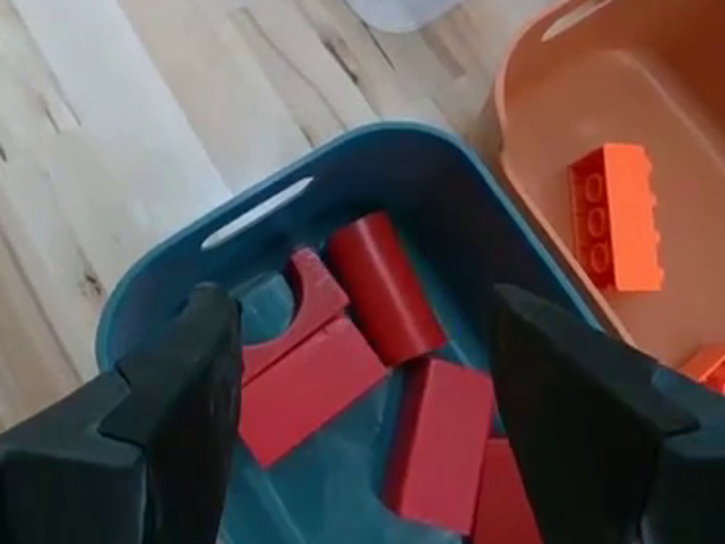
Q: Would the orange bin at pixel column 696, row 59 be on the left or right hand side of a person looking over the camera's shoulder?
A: right
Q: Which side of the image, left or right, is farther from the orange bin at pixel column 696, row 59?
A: left
